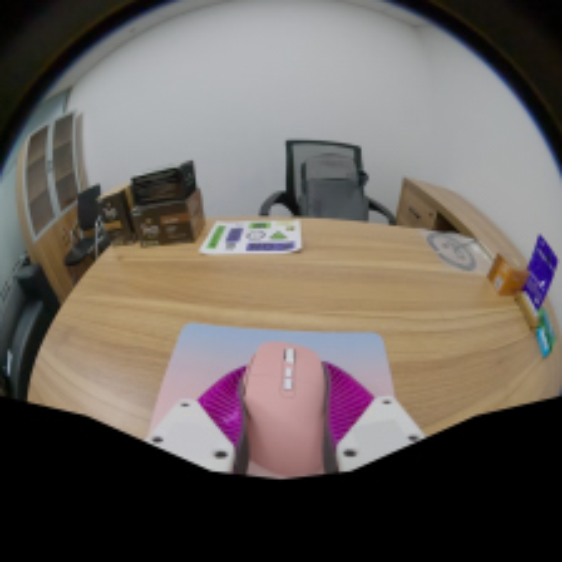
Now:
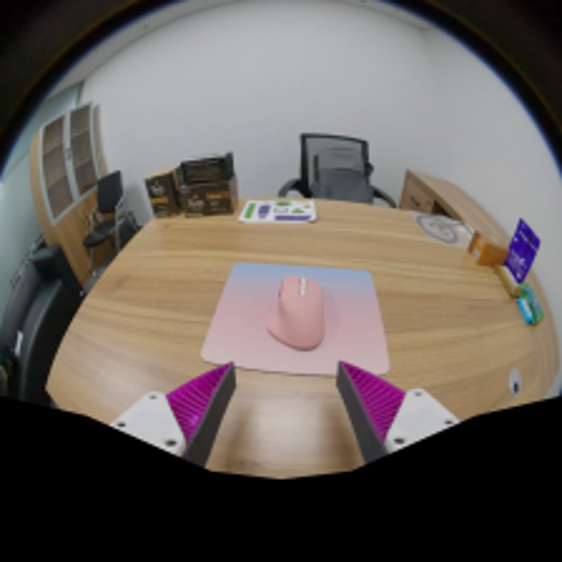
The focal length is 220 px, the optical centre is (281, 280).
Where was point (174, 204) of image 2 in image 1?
[128, 229]
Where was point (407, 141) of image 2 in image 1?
[402, 147]
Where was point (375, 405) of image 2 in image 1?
on the gripper
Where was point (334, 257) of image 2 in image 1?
[329, 310]
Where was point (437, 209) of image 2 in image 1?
[442, 222]
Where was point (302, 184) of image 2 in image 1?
[288, 197]
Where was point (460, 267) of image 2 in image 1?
[484, 303]
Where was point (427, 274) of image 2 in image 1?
[452, 324]
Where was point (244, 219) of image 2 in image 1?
[207, 250]
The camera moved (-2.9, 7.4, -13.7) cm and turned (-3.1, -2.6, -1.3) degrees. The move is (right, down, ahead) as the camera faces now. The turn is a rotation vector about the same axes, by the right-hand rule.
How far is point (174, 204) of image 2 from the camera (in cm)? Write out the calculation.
Match in image 1: (128, 229)
Lens distortion: too large to triangulate
Estimated depth ~ 58.1 cm
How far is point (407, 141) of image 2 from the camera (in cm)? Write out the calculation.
Match in image 1: (402, 147)
Lens distortion: too large to triangulate
Estimated depth ~ 126.8 cm
